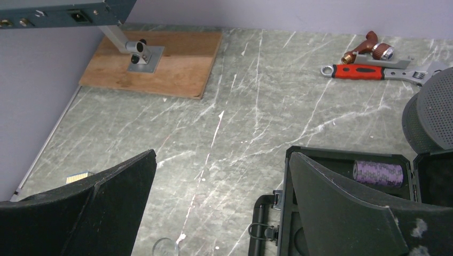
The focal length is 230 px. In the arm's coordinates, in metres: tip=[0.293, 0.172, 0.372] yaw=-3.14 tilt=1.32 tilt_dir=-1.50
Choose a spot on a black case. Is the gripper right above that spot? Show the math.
Black case: pixel (337, 160)
Spot straight below the gripper: (273, 208)
Error right in the image ≈ 0.124 m
Error up in the image ≈ 0.083 m
Image right, in the arm's axes = (cos(yaw), sin(yaw)) = (cos(-3.14), sin(-3.14)) = (-1.000, -0.002)
Image up, in the arm's axes = (-sin(yaw), cos(yaw)) = (0.002, -1.000)
Move = error right * image right + error up * image up = 0.124 * (-1.000, -0.002) + 0.083 * (0.002, -1.000) = (-0.124, -0.083) m
New position = tip + move = (0.293, 0.172) + (-0.124, -0.083) = (0.169, 0.089) m
Distance to move = sqrt((-0.124)^2 + (-0.083)^2) = 0.149 m
Lined up (within 0.02 m)? 0.149 >= 0.02, so no
